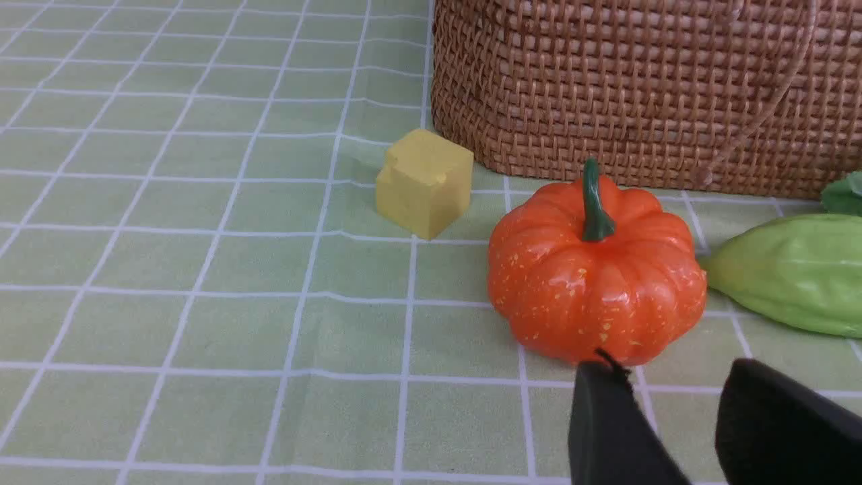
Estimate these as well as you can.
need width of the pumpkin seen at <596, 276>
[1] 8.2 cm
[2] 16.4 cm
1
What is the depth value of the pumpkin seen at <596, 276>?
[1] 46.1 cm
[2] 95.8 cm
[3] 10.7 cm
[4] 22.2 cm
4
